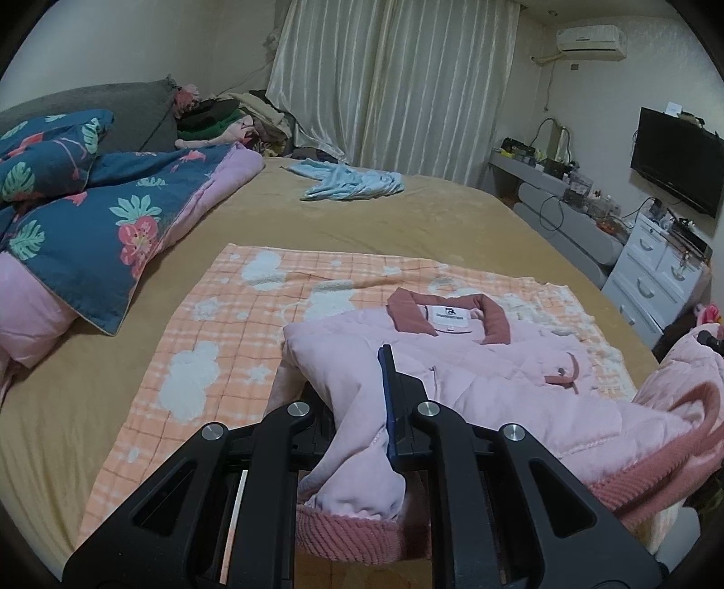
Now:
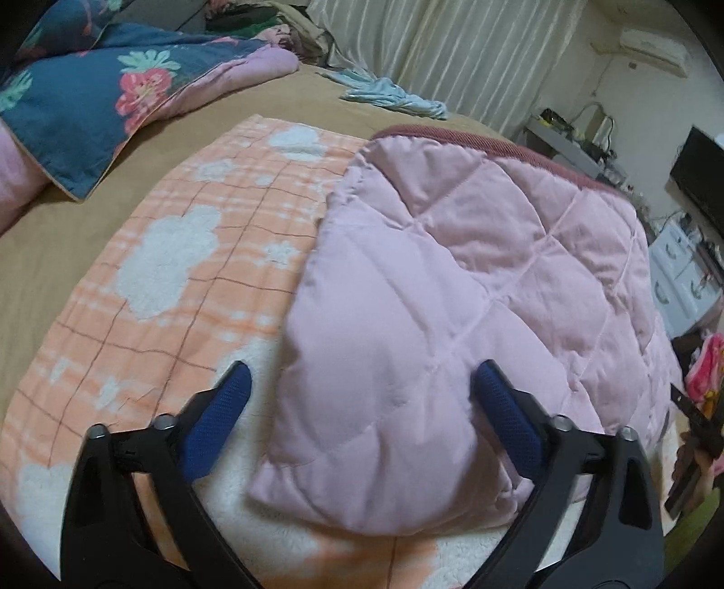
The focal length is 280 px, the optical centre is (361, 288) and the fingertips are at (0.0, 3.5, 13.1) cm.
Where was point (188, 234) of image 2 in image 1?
[199, 364]
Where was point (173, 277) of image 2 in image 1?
[196, 394]
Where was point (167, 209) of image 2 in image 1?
[180, 345]
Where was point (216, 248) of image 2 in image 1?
[219, 373]
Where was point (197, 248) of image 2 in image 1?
[207, 374]
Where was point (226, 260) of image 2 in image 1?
[227, 382]
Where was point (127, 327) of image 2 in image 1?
[174, 427]
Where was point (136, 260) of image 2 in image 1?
[169, 384]
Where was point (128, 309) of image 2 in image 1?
[172, 416]
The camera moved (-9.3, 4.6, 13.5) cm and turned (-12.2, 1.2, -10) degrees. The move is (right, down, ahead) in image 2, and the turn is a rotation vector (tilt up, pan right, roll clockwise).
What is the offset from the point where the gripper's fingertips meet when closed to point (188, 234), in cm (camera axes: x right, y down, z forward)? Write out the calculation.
Same point in image 1: (199, 364)
Lens distortion: too large to triangulate
Estimated depth: about 22.9 cm
Right of the camera: about -16.7 cm
Down from the camera: about -5.2 cm
Offset = (right, down, depth) - fingertips = (-16.7, -5.2, 22.9) - (0.0, 3.5, 13.1) = (-16.7, -8.7, 9.8) cm
Between the fingers? no
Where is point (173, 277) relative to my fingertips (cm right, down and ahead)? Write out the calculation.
Same point in image 1: (196, 394)
Lens distortion: too large to triangulate
Estimated depth: about 19.4 cm
Right of the camera: about -15.5 cm
Down from the camera: about -1.0 cm
Offset = (right, down, depth) - fingertips = (-15.5, -1.0, 19.4) - (0.0, 3.5, 13.1) = (-15.5, -4.5, 6.3) cm
Between the fingers? no
